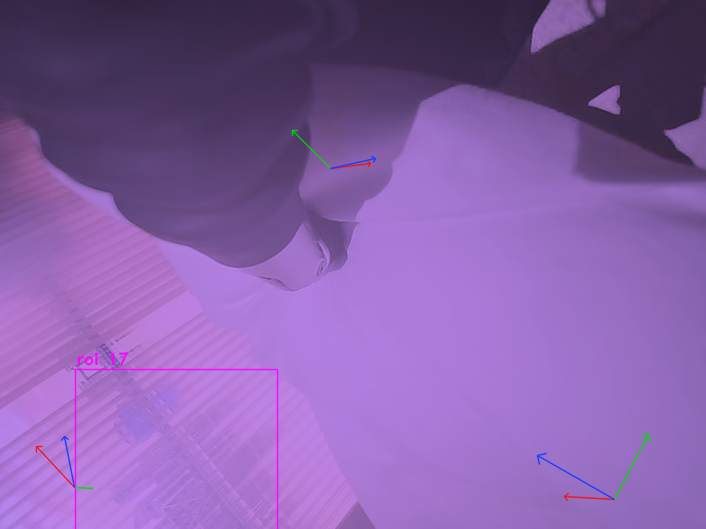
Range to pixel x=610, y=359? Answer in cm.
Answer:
11.0
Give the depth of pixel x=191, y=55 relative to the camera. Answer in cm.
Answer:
5.3
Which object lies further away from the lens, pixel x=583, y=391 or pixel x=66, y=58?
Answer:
pixel x=583, y=391
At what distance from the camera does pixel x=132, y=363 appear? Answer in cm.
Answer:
98.2
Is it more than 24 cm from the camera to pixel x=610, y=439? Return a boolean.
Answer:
False
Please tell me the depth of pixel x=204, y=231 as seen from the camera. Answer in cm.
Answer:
8.9
